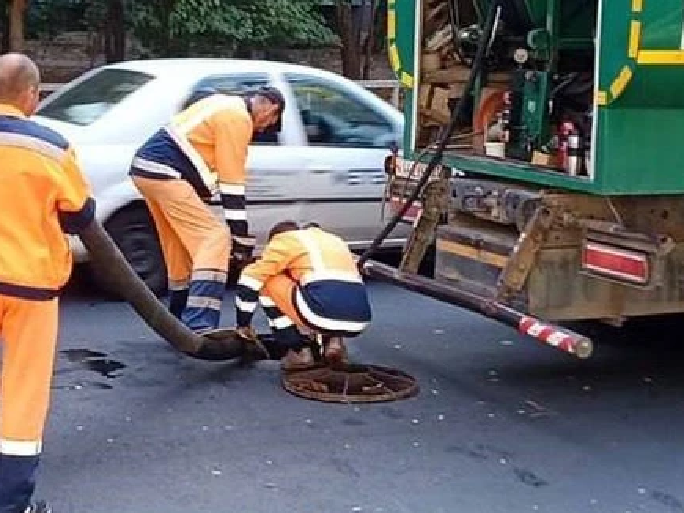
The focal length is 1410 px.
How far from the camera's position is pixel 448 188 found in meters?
7.27

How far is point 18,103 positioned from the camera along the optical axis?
4.90m

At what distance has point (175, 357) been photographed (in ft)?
24.2

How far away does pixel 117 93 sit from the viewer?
8.62m

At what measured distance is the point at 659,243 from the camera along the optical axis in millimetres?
6379

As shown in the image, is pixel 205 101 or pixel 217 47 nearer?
pixel 205 101

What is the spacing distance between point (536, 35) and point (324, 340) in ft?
6.19

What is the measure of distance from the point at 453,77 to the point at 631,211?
4.88 feet

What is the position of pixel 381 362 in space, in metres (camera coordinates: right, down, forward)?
(0.20, 0.55, 7.45)

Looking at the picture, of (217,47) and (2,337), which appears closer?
(2,337)

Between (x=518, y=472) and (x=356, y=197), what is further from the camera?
(x=356, y=197)

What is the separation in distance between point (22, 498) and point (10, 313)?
66cm

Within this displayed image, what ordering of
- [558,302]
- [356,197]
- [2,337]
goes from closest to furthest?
[2,337] < [558,302] < [356,197]

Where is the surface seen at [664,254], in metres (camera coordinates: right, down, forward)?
(1.43, -0.01, 6.41)

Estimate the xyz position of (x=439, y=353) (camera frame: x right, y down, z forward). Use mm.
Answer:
(521, 519, 7702)

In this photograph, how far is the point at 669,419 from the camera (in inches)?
265

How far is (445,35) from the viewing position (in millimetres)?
7641

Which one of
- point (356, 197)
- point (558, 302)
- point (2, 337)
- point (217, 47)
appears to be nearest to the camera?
point (2, 337)

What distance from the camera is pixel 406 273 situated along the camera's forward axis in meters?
7.33

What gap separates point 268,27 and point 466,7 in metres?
9.82

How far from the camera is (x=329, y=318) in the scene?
6.73 metres

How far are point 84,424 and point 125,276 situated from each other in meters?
0.99

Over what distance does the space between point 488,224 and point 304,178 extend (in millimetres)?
2010
